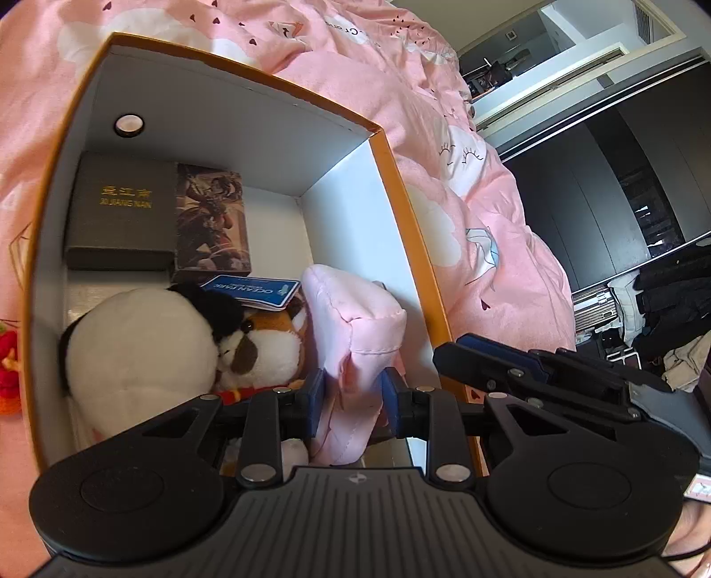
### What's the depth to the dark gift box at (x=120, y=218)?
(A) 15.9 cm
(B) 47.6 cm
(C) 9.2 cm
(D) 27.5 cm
A

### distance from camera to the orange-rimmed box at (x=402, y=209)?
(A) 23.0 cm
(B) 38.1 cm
A

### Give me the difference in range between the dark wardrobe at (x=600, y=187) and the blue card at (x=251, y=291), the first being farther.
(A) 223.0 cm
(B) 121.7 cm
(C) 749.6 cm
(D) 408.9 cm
B

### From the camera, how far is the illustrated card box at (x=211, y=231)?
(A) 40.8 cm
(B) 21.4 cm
B

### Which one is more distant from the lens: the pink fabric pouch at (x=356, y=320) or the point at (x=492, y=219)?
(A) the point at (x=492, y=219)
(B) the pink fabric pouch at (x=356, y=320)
A

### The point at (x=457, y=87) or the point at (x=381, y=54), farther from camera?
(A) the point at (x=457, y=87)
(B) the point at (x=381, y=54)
A

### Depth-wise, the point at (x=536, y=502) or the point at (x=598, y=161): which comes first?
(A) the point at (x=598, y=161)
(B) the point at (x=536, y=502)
B

